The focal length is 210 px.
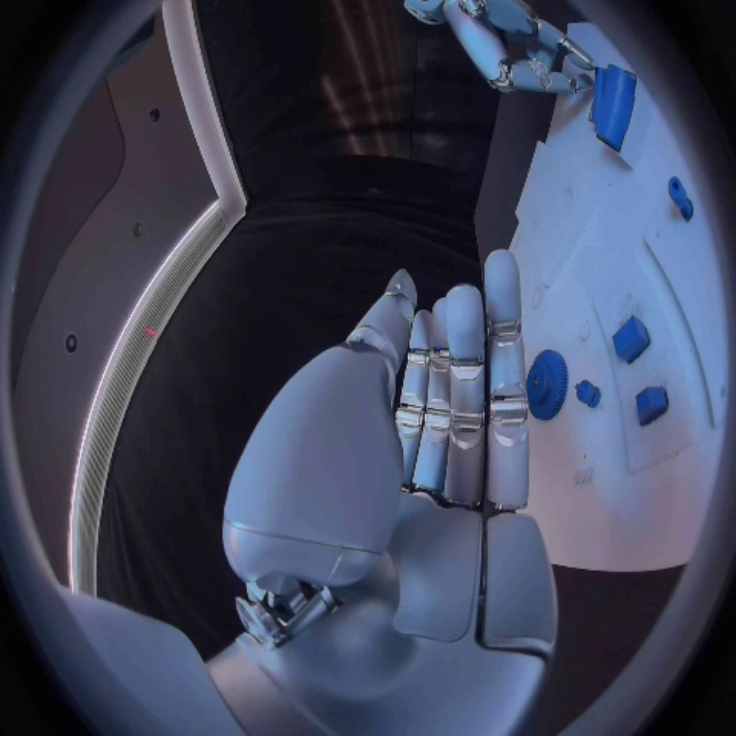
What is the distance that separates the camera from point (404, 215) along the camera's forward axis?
1.137 metres

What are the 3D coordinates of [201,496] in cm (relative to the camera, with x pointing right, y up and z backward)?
(-63.7, -37.9, -58.1)

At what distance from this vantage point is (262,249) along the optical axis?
1100mm

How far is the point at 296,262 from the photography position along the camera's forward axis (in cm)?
101.4

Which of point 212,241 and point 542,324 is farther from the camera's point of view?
point 212,241

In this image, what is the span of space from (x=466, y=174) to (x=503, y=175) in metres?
0.872

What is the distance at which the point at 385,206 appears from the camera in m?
1.188

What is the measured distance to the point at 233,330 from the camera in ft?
2.847

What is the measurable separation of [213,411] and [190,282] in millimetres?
900

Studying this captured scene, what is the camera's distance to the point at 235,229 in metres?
1.258

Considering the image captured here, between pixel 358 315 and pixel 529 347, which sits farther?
pixel 358 315

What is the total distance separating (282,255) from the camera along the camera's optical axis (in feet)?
3.450

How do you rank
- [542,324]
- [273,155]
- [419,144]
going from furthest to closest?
[273,155] > [419,144] > [542,324]

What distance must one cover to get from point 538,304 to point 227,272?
144.2 cm

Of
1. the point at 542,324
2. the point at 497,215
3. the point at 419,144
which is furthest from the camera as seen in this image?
the point at 419,144

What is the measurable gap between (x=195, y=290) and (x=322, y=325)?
38.67 inches

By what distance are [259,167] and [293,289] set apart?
3.266 feet

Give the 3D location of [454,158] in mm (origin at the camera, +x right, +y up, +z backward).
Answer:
(453, 915, -848)

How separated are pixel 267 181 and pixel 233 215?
1.111ft

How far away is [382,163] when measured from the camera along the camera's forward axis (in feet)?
3.295

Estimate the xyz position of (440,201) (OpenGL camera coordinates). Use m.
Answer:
(0.438, 0.843, -1.095)

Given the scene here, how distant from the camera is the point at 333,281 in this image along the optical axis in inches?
36.97

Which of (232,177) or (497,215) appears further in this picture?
(232,177)
